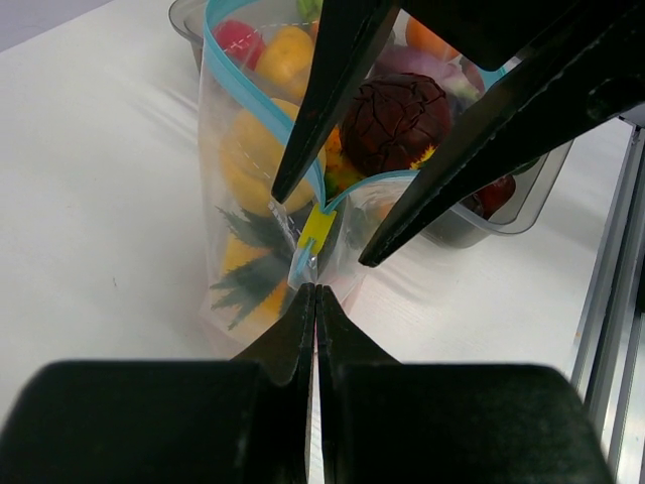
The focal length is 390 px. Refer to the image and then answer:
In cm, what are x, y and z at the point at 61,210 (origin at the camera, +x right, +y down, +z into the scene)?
(-24.8, -3.4, 36.7)

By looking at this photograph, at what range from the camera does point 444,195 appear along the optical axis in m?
0.107

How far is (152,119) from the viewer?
441 mm

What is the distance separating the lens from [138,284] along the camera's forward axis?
34.7 cm

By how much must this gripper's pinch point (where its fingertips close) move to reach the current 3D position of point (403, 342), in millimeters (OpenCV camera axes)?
(76, 70, 215)

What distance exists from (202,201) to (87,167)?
0.122 metres

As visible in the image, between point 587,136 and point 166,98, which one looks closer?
point 166,98

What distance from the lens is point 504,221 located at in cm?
36.6

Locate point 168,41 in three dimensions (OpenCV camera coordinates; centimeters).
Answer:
(-20.3, -26.6, 50.8)

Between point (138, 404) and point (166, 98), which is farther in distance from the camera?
point (166, 98)

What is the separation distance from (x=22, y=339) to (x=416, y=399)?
0.376 meters

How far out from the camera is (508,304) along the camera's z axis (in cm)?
40.5

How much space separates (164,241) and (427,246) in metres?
0.267

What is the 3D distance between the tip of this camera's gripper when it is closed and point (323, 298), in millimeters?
23

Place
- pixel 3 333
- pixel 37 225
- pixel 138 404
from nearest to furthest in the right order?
pixel 138 404 < pixel 3 333 < pixel 37 225

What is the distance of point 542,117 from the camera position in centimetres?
8.7

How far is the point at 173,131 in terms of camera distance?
1.438ft

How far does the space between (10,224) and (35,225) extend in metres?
0.020

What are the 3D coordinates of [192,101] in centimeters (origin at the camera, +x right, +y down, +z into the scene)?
(-15.6, -17.2, 46.6)

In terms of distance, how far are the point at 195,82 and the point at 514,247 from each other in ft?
1.405

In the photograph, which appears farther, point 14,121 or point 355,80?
point 14,121

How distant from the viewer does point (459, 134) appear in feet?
0.347

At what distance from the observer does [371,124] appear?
0.232 meters

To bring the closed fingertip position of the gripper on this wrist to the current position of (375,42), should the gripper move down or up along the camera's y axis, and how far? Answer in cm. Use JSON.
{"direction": "up", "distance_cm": 7.3}

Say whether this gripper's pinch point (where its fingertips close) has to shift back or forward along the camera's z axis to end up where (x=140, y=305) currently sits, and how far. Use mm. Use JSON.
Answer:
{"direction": "forward", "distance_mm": 189}

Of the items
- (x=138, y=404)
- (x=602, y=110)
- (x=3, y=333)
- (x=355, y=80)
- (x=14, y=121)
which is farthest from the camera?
(x=14, y=121)

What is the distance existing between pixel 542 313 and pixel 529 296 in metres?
0.020
